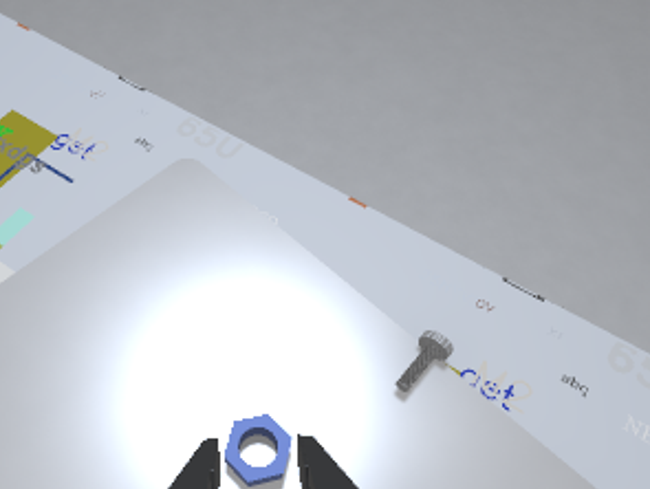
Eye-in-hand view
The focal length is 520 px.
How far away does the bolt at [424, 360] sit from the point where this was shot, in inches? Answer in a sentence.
Looking through the camera, the bolt at [424, 360] is about 11.6 inches away.
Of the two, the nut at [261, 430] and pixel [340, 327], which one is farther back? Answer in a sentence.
Measured from the camera, the farther of the nut at [261, 430] and pixel [340, 327] is pixel [340, 327].
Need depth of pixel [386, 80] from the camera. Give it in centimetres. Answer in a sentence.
From where the picture was taken, pixel [386, 80] is about 148.2 centimetres away.
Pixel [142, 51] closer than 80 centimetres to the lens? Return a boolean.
False
